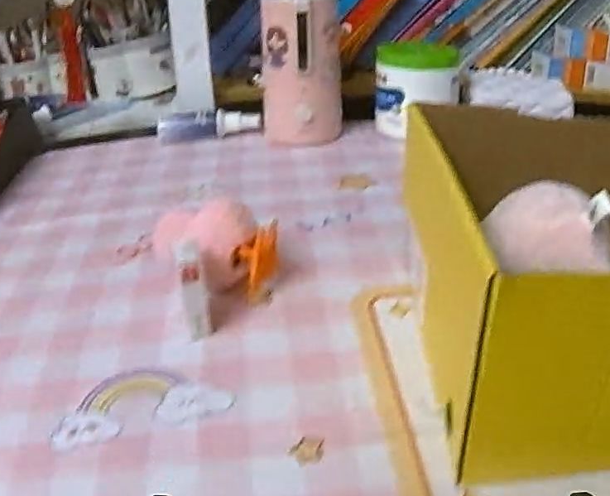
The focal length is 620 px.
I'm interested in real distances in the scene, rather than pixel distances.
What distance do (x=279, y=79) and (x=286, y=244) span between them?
0.791 ft

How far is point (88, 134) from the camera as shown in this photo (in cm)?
81.0

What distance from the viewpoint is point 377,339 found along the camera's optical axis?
375 mm

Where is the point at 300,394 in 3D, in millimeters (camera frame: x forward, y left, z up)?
(335, 3, -80)

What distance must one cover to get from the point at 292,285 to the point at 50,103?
0.596 metres

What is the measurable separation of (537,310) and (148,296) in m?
0.293

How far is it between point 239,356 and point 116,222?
0.237 metres

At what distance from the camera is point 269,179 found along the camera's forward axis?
599 mm

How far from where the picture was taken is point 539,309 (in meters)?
0.219

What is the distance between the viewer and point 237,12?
2.490 ft

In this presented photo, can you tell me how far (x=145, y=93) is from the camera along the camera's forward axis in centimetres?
88.6

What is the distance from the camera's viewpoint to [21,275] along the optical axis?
1.564ft

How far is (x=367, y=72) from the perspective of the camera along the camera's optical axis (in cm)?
79.2

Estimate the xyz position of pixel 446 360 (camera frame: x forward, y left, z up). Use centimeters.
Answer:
(29.4, -6.9, -5.5)

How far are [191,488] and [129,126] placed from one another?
0.620 metres

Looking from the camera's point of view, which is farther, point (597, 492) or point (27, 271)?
point (27, 271)

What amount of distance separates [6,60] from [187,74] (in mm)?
362

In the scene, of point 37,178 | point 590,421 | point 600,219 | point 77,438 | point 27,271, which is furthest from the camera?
point 37,178

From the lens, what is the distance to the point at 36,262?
1.616ft

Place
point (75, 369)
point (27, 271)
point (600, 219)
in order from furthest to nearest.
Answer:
point (27, 271), point (75, 369), point (600, 219)

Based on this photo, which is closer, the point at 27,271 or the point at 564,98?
the point at 27,271

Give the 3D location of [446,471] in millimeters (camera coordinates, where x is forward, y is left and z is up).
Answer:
(280, -68, -108)

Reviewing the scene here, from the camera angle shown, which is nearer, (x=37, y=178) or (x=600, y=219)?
(x=600, y=219)
